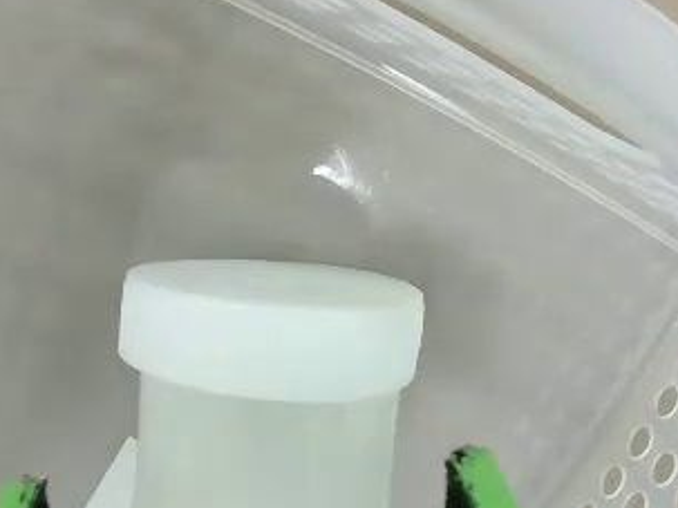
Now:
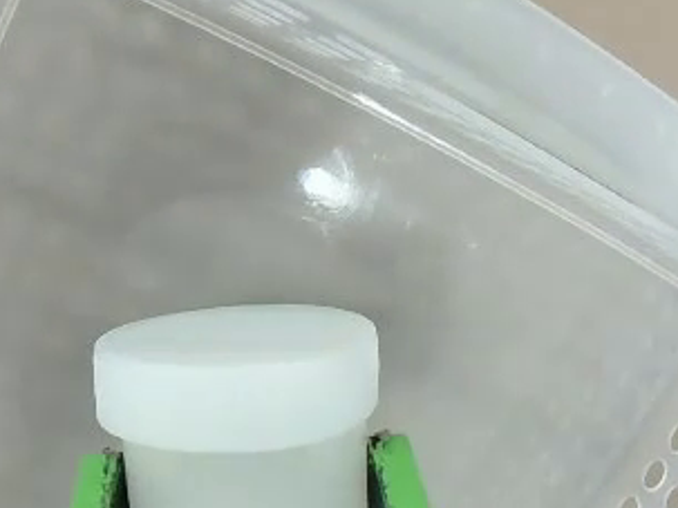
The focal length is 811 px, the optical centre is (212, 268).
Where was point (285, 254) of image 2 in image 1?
[238, 200]
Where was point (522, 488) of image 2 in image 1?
[499, 456]
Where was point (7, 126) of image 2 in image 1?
out of view
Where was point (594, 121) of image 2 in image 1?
[547, 15]
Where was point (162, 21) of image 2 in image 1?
out of view
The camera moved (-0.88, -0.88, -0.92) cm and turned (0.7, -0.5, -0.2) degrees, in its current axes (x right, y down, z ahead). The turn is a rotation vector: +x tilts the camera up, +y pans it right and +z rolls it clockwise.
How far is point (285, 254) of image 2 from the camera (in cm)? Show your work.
Same point in image 1: (238, 200)
Lens distortion: small
Corrected for the turn = (238, 200) rotated by (-0.7, 0.5, 0.2) degrees = (245, 210)
Shift in y = 210 - 254 = -44 px
Pixels from centre = 210 - 268 = -58 px
Depth = (focal length · move down - pixels from centre · move ahead) / shift = (811 · (-0.88) - (-58) · (-0.92)) / (-44) = (-713.68 - 53.36) / (-44) = -767.04 / (-44) = 17.4 cm
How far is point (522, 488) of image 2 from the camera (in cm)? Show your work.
Same point in image 1: (499, 456)
Lens distortion: too large to triangulate
Estimated depth ≈ 19.6 cm
